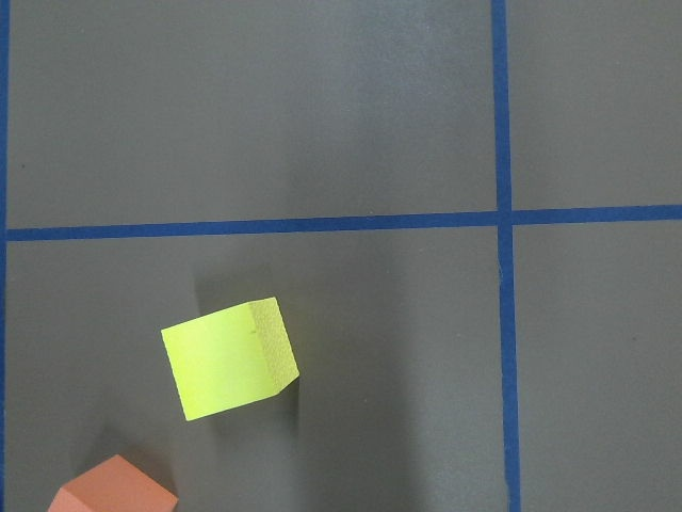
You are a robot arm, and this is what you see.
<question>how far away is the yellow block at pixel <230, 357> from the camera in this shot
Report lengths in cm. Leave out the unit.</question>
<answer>30.4</answer>
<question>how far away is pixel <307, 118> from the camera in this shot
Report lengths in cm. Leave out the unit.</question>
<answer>36.2</answer>
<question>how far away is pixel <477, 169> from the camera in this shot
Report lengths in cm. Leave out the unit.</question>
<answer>34.3</answer>
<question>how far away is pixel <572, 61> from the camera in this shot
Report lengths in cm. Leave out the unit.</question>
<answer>33.4</answer>
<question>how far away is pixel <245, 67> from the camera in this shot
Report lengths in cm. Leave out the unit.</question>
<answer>36.9</answer>
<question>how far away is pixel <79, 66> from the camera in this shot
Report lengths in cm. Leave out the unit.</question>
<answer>39.1</answer>
